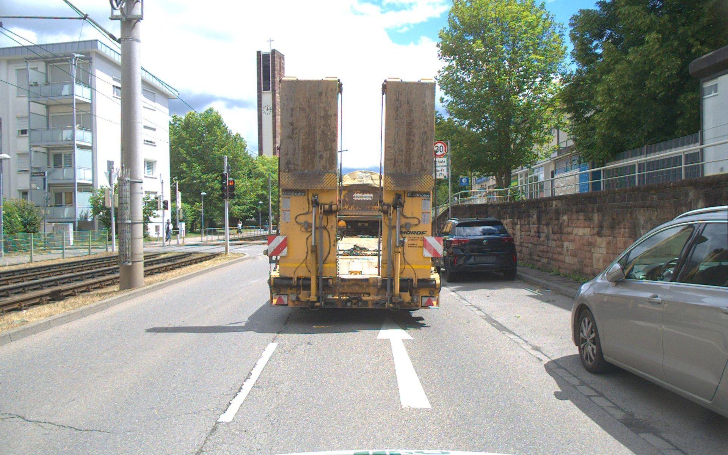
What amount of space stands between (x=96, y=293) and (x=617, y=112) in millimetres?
13517

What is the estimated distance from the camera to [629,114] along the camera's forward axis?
16.8m

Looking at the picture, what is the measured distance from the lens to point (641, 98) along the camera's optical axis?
51.7 feet

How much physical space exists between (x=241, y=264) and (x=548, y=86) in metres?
14.0

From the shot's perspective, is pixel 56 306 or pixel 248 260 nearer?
pixel 56 306

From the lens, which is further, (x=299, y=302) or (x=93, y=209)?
(x=93, y=209)

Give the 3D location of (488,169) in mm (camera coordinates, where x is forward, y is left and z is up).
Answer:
(25953, -5009, 2183)

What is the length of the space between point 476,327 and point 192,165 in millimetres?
59591

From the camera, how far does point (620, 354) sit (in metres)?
5.71

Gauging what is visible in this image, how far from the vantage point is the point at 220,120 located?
217ft

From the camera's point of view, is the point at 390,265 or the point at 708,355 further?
the point at 390,265

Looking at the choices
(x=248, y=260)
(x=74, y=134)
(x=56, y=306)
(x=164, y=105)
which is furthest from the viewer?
(x=164, y=105)

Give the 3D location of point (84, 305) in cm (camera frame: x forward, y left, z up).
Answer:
(1142, 533, -144)

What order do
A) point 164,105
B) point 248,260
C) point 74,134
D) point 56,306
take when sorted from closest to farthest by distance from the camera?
point 56,306, point 248,260, point 74,134, point 164,105

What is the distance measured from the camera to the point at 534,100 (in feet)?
87.3

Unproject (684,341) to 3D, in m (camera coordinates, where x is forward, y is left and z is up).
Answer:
(4.56, -2.34, -0.84)

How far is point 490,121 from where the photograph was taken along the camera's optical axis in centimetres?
2501

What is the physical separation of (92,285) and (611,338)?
13116mm

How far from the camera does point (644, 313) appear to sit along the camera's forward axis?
17.0 ft

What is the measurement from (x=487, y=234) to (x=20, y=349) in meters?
10.7

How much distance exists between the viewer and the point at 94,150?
45.1 m

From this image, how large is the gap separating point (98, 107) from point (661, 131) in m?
40.4

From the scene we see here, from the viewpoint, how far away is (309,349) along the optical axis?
7.29m
